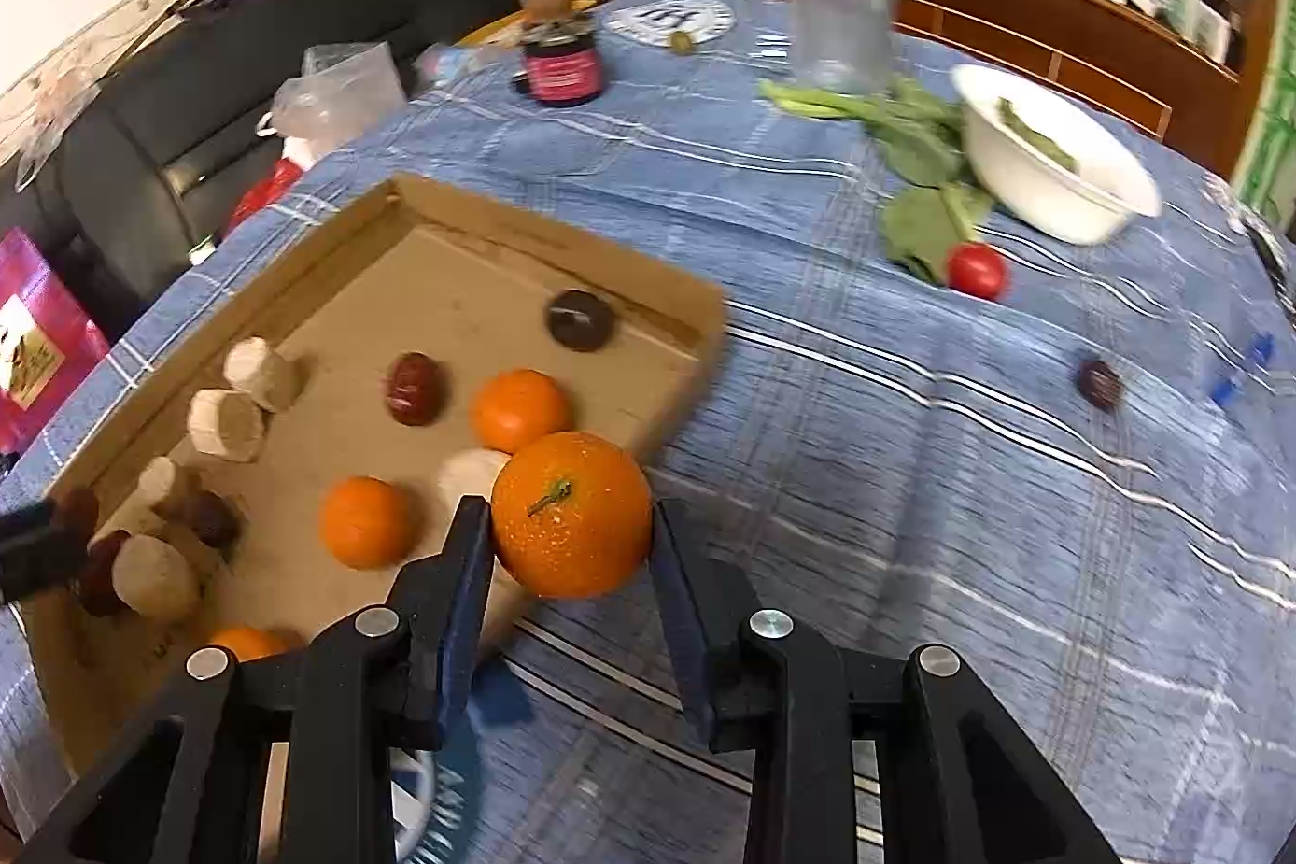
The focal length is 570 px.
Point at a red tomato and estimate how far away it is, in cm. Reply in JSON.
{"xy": [979, 273], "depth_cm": 20.6}
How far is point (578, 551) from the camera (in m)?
0.104
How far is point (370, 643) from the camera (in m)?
0.070
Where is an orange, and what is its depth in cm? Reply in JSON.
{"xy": [570, 504], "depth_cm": 10.6}
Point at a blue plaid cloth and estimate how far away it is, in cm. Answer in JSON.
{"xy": [896, 450], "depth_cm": 18.4}
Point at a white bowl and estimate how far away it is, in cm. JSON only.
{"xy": [1005, 167], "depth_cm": 22.8}
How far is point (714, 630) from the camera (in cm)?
7.7
